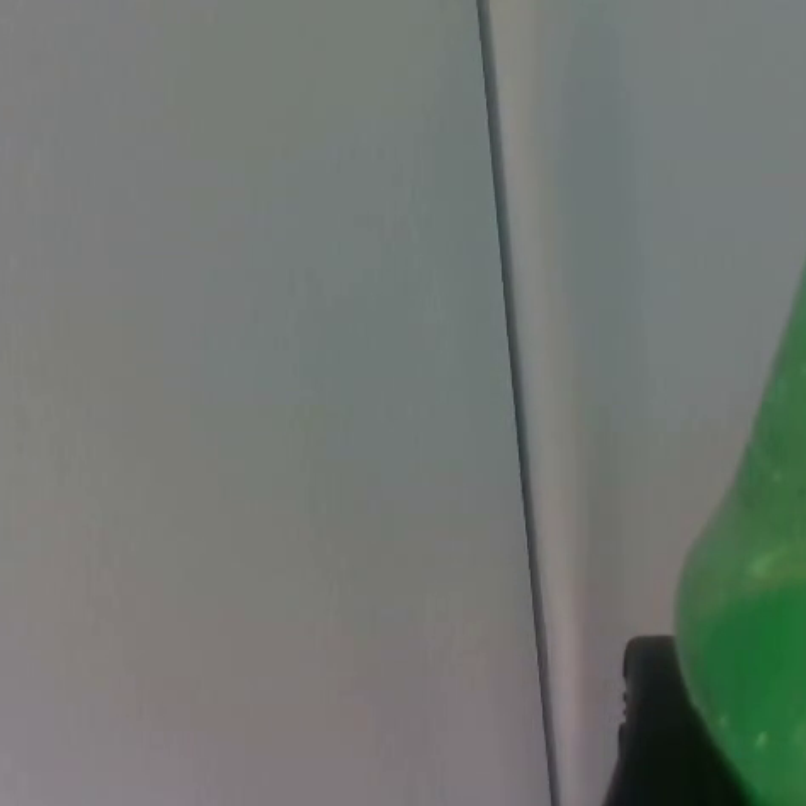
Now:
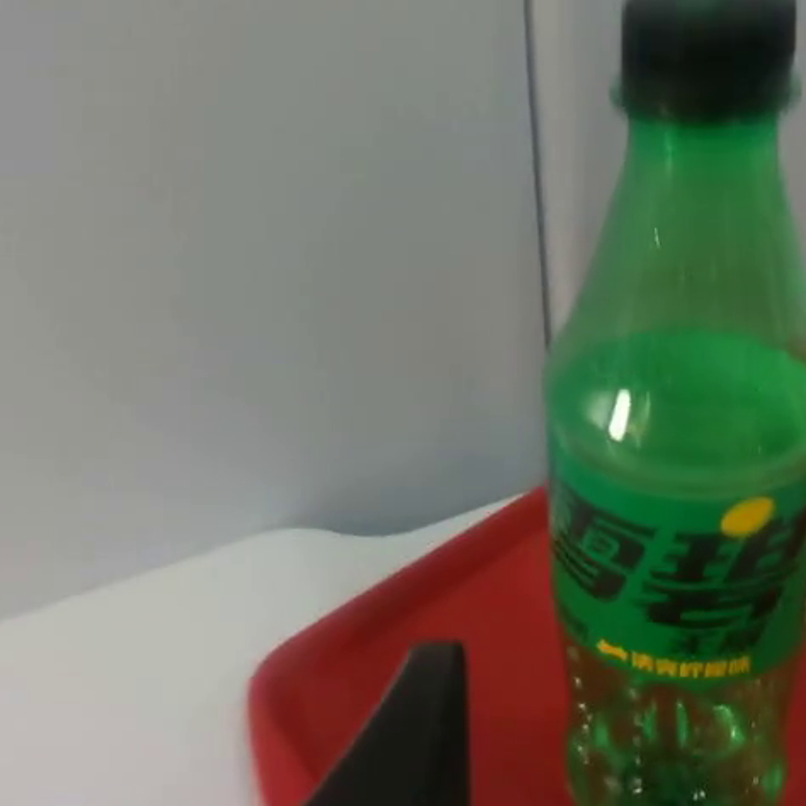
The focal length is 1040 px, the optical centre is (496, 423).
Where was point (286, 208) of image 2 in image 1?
[127, 496]
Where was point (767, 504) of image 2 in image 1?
out of view
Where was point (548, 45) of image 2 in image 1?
[519, 273]
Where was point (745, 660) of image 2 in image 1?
out of view
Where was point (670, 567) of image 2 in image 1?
out of view
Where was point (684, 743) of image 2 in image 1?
out of view
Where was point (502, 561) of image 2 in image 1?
out of view
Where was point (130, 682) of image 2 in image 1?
out of view
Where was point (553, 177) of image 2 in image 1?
[533, 457]
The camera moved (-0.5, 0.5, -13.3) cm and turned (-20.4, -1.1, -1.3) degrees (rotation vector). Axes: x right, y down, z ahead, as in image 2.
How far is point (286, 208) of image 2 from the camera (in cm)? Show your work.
Match in image 1: (127, 496)
Lens distortion: small
Corrected for the turn = (127, 496) rotated by (20.4, 1.1, 1.3) degrees = (138, 109)
Disparity in x = 138 − 286 = -148 px
Pixels from centre = 138 − 496 = -358 px
Depth = (focal length × move right − pixels from centre × move ahead) ÷ disparity = (1040 × (-0.5) − (-358) × (-13.3)) ÷ (-148) = (-520 − 4761.4) ÷ (-148) = -5281.4 ÷ (-148) = 35.7 cm
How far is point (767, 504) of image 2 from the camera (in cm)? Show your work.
Match in image 1: out of view, so can't triangulate
Depth by eye ≈ 20.7 cm
